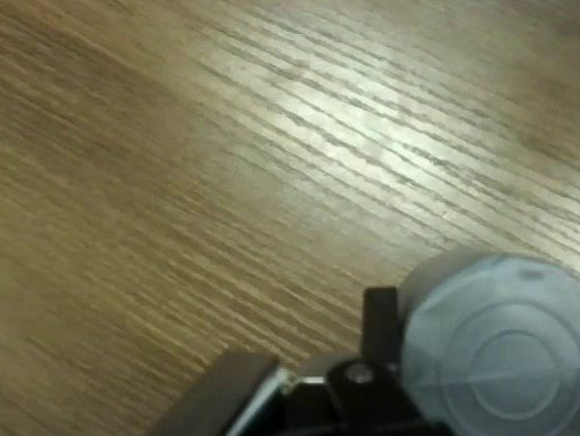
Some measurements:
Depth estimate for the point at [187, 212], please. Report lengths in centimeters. Looks like 26.2 cm.
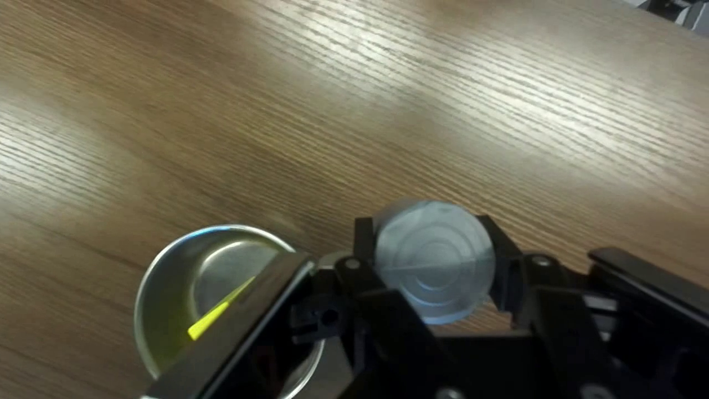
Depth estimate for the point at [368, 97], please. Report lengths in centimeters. Looks like 28.6 cm.
